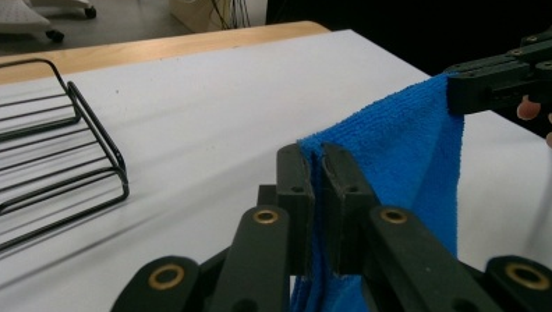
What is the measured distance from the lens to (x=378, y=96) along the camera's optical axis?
0.436 m

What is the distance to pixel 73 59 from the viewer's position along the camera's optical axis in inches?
15.23

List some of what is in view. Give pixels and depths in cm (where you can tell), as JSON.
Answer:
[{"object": "rack", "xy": [46, 145], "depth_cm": 25.8}, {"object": "cloth", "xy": [402, 145]}]

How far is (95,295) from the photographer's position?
0.603 feet

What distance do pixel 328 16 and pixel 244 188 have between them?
1.336 m

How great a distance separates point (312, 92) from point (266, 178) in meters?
0.179

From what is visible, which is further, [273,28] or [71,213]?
[273,28]

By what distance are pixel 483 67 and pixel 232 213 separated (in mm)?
196

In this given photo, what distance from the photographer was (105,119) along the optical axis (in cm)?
29.4

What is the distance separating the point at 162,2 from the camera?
2.053 m

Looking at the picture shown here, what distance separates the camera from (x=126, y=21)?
5.752 ft

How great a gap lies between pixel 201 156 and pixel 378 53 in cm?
42.4

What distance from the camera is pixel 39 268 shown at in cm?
18.9

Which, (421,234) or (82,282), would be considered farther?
(82,282)

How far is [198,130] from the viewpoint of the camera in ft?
1.016

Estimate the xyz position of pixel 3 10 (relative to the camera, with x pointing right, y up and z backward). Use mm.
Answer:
(-1209, 647, -1343)

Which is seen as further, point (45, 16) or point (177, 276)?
point (45, 16)

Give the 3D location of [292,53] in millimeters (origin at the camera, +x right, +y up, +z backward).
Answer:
(26, 165, -483)
